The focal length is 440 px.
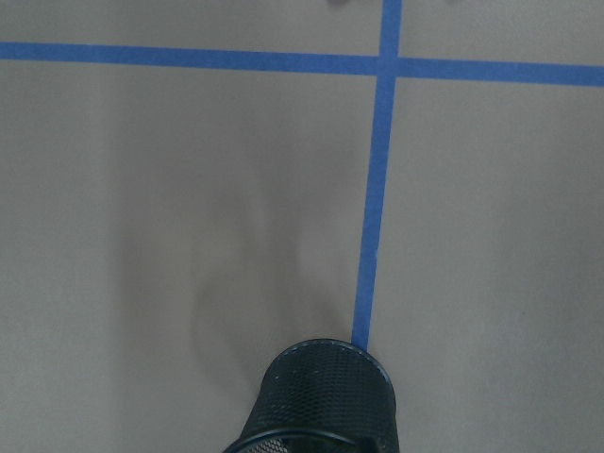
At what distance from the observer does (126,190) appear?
0.863ft

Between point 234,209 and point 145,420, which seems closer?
point 234,209

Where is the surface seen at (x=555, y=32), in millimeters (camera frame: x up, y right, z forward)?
(99, 128, 219)

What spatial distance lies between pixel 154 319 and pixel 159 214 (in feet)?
0.217

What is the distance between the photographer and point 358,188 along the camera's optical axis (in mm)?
244

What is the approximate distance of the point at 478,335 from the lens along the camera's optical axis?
0.247 meters

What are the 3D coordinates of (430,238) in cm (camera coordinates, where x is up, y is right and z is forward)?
(-0.6, 7.1, 24.3)

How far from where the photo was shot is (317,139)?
24.3 centimetres

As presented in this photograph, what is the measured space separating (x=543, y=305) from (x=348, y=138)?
141 millimetres

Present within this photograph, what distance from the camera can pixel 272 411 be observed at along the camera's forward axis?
0.203 meters

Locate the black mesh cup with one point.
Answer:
(321, 401)

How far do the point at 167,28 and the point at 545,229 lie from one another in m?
0.235

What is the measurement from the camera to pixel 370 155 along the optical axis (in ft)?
0.790

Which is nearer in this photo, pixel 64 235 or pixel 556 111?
pixel 556 111

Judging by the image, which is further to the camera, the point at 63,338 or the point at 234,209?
the point at 63,338

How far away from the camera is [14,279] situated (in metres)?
0.283

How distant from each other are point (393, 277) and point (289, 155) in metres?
0.091

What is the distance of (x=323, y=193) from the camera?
0.247m
